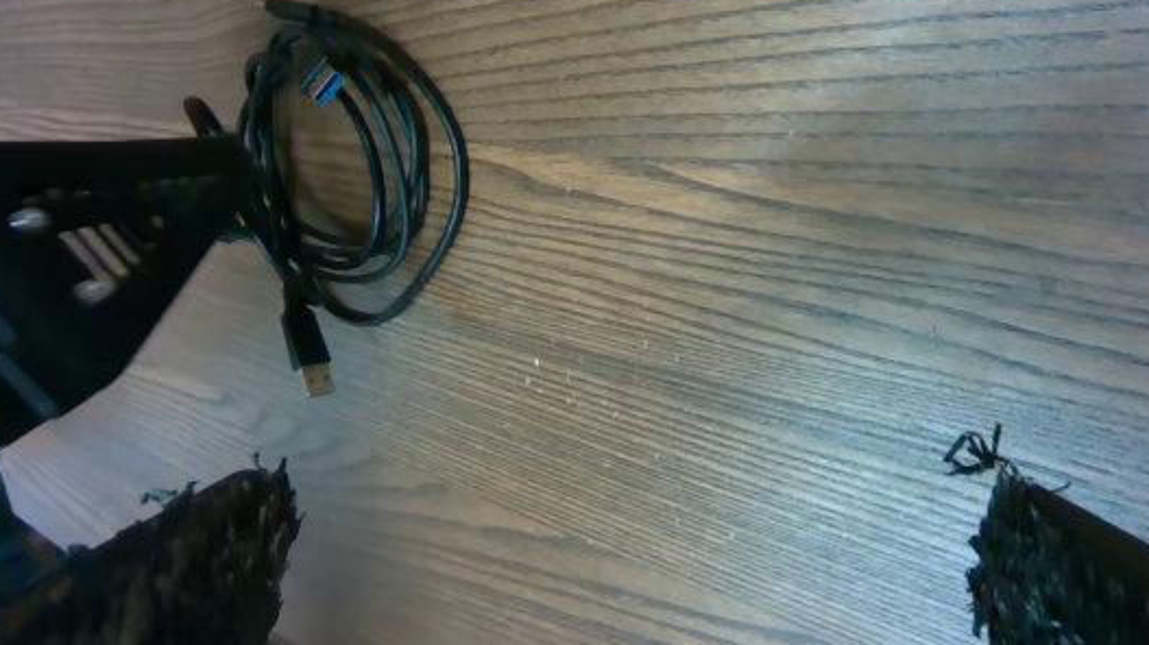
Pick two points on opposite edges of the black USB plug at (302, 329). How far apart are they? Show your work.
True size ≈ 4.8 cm
Opposite edges: (292, 290), (320, 395)
Size in the image = √((320 - 292)² + (395 - 290)²) = 109 px
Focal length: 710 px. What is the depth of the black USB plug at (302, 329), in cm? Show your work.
Distance = focal length · true size / size in the image = 710 · 4.8 / 109 = 31.3 cm
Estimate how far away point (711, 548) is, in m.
0.26
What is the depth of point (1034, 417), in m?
0.19
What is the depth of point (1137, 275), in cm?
17.0
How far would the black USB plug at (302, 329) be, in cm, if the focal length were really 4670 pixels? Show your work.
Distance = focal length · true size / size in the image = 4670 · 4.8 / 109 = 205.7 cm
